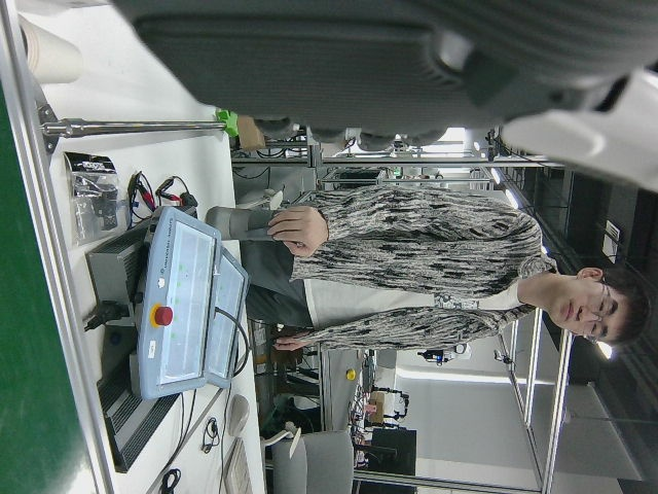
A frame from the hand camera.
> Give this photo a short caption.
Person standing at a lab workbench
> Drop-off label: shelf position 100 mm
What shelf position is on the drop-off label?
100 mm
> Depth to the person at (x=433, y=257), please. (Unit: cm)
115.6 centimetres
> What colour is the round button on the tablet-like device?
Red
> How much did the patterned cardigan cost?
Can't tell from the photo
